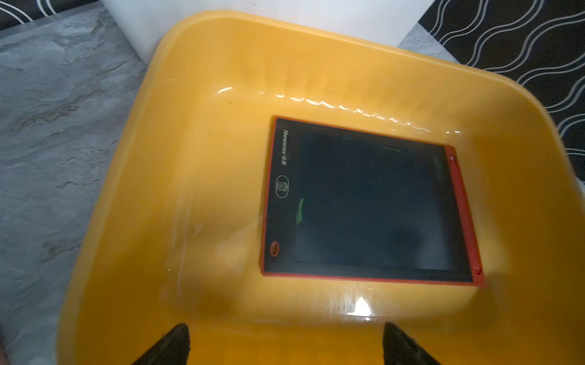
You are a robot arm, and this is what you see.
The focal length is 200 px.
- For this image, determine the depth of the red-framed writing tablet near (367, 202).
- That's 18.3 centimeters.
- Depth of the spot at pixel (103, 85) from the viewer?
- Its depth is about 17.4 centimeters.
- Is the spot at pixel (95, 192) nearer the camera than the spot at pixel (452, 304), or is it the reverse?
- Should be the spot at pixel (95, 192).
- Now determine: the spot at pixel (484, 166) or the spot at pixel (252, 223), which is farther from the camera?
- I'd go with the spot at pixel (484, 166).
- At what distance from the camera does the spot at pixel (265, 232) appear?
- Approximately 16.5 centimeters.
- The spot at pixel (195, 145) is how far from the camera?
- The depth is 17.3 centimeters.
